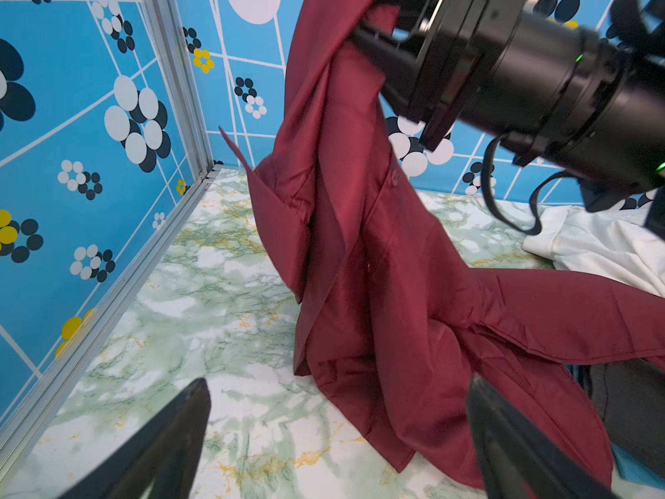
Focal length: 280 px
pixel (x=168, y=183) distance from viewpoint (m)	0.549
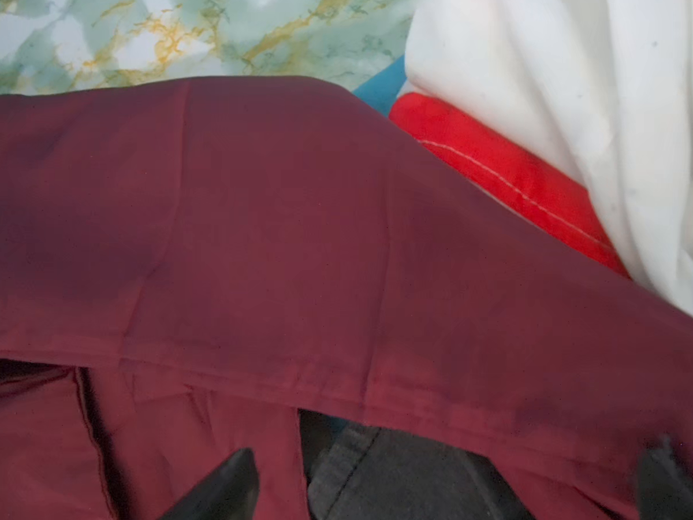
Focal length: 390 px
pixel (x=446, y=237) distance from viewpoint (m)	0.112
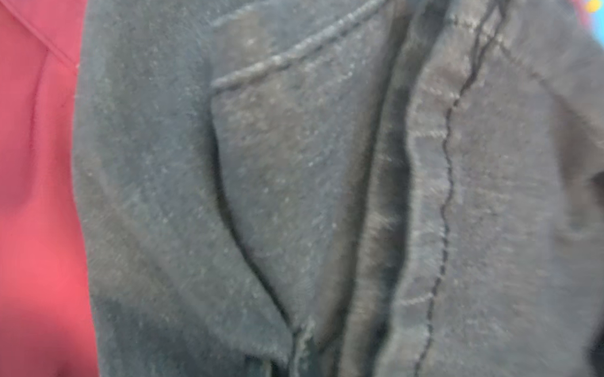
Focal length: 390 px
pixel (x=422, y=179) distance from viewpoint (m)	0.097
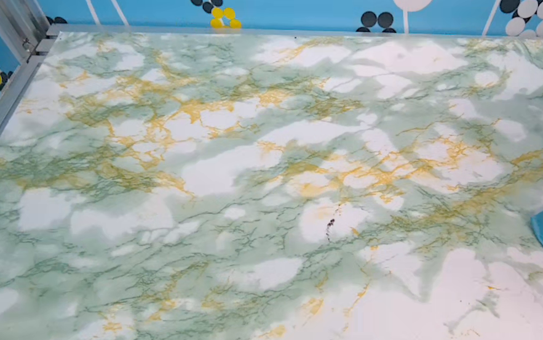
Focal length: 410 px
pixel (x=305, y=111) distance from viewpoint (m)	0.440
